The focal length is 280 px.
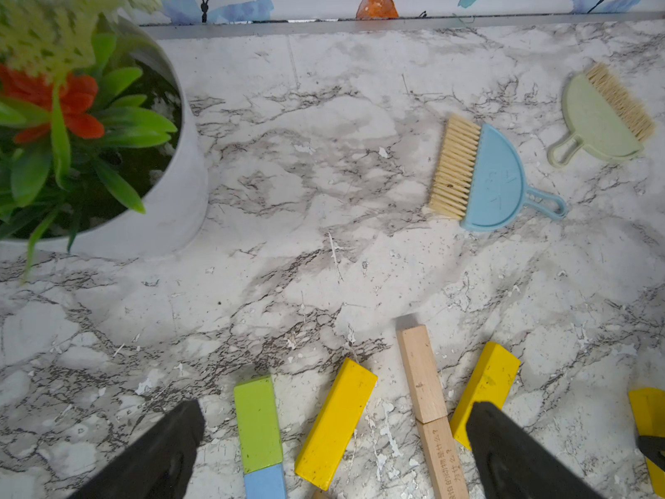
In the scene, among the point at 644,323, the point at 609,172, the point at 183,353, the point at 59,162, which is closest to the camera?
the point at 59,162

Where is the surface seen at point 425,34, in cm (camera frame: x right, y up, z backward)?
(11.4, 24.7, -34.7)

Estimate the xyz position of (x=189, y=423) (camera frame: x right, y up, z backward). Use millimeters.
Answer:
(-45, -52, -88)

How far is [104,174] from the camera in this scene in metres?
0.133

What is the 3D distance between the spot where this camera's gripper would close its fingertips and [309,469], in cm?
16.7

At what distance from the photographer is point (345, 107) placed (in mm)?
307

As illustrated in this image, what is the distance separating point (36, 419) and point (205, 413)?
121 mm

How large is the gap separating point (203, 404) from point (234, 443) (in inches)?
1.56

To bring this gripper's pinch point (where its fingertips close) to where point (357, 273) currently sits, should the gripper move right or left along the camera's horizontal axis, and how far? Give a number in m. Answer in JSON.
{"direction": "right", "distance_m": 0.024}

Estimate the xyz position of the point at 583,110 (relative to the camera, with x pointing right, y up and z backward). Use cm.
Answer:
(31.5, 16.3, -35.2)

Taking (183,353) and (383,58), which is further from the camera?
(383,58)

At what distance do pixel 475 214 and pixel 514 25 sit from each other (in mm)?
274

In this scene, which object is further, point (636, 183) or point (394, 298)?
point (636, 183)

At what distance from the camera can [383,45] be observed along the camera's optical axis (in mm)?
332

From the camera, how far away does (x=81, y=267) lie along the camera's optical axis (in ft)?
0.767

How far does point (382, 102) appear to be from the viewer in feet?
1.035

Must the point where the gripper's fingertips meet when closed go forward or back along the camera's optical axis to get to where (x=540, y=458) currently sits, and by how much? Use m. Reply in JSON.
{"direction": "back", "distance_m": 0.029}

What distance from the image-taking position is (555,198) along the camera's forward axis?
0.323m

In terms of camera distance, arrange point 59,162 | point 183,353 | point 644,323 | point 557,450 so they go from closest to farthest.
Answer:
point 59,162
point 183,353
point 557,450
point 644,323

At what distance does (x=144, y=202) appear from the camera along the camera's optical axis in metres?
0.139

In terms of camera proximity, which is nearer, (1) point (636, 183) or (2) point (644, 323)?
(2) point (644, 323)

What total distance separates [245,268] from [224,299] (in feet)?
0.102

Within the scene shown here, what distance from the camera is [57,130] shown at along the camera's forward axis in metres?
0.098

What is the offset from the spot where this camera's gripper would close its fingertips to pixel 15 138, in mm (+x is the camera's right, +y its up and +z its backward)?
(-110, 88, -3)

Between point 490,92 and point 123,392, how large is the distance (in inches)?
18.73

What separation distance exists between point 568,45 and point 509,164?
213 mm

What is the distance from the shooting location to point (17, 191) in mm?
98
